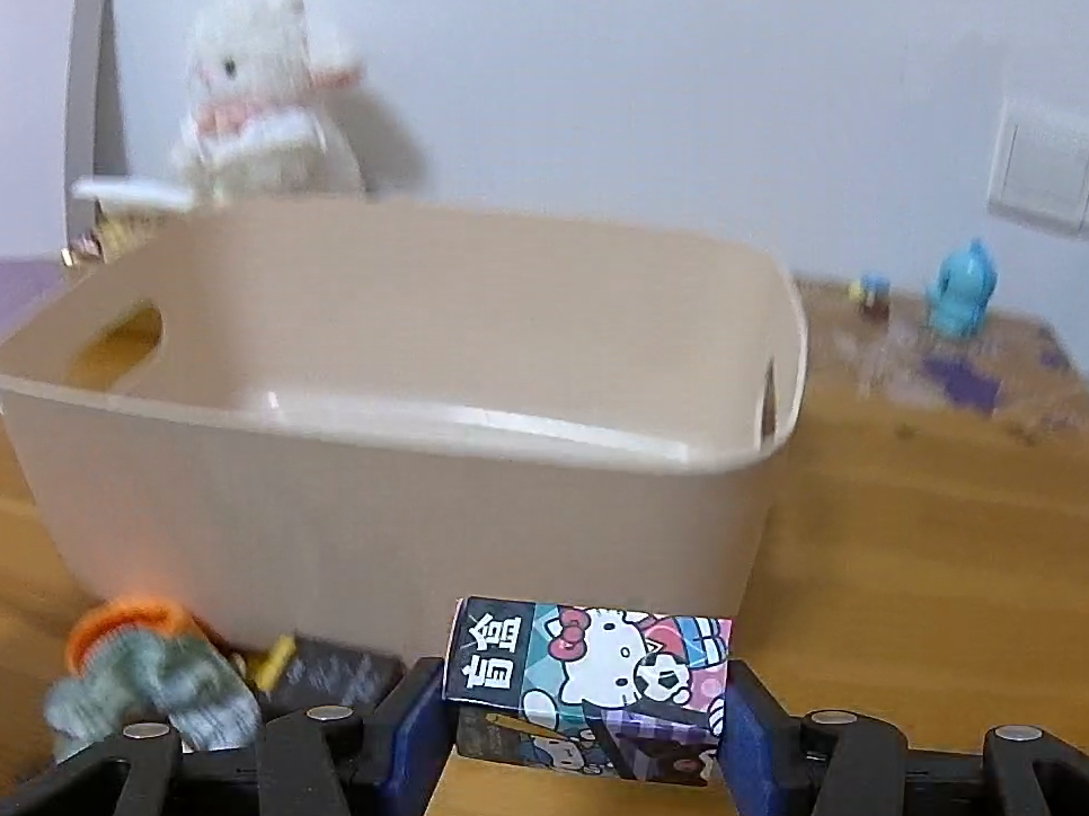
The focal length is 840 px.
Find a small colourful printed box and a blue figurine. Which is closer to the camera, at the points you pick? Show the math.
Small colourful printed box: at (581, 690), depth ≈ 12.5 cm
Blue figurine: at (963, 287), depth ≈ 56.3 cm
Compare the depths: 12.5 < 56.3
Closer to the camera: small colourful printed box
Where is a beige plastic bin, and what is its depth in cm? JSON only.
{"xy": [387, 354], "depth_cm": 42.7}
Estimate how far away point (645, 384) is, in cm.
41.1
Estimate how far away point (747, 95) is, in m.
0.588
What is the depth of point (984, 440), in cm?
46.5
